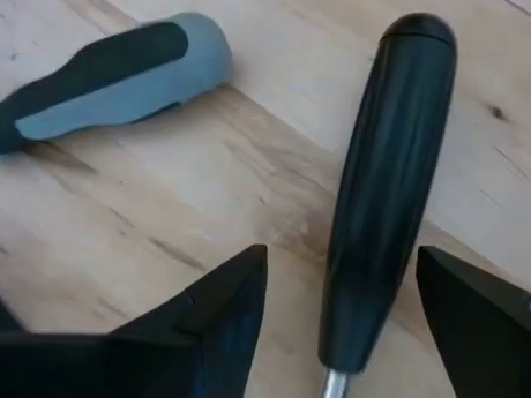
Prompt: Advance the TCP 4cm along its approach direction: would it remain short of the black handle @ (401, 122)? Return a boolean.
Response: False

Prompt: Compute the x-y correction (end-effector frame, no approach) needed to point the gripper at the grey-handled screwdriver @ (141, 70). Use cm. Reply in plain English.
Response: Aligning the claw with the grey-handled screwdriver @ (141, 70) in the gripper frame takes 6.4cm left and 5.1cm up.

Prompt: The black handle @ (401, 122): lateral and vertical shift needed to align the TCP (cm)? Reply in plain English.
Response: In the wrist camera view, aligning the jaws with the black handle @ (401, 122) takes a move of 1.7cm right and 3.6cm up.

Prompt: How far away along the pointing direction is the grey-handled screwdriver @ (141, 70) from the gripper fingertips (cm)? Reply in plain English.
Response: To be level with the grey-handled screwdriver @ (141, 70), the gripper must still advance 2.7cm.

